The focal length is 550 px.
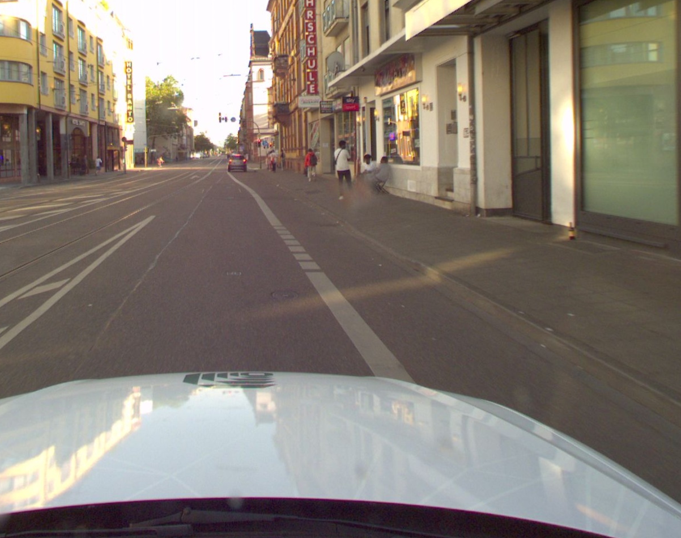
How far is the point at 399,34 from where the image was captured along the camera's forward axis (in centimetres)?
1215

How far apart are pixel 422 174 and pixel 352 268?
7.82m

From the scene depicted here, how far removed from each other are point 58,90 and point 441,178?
3445cm

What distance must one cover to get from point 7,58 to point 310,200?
2364cm

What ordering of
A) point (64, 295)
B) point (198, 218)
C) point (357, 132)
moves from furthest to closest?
point (357, 132) → point (198, 218) → point (64, 295)

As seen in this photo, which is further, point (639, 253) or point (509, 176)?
point (509, 176)

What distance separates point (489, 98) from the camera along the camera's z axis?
1152 cm

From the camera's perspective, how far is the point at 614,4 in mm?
9484

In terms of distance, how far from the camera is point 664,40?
23.4 ft

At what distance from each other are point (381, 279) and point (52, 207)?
13.4 metres

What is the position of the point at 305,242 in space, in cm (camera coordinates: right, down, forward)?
(-67, -48, 1005)

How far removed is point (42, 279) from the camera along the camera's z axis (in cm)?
652

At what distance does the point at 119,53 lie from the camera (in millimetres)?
58439

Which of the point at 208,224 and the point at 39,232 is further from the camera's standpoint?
the point at 208,224

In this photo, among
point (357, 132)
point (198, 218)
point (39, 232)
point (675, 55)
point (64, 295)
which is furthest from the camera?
point (357, 132)

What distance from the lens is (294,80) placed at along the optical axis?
4052 centimetres

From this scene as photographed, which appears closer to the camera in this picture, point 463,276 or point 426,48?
point 463,276

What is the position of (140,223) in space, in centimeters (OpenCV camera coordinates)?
(-458, -95, 1201)

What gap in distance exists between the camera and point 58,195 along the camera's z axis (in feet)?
72.7

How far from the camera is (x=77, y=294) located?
5937 mm

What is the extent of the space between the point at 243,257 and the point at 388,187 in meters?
10.1

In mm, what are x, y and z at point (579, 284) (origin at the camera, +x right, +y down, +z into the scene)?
(2354, 92, 6436)

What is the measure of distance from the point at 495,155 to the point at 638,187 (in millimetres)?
4137
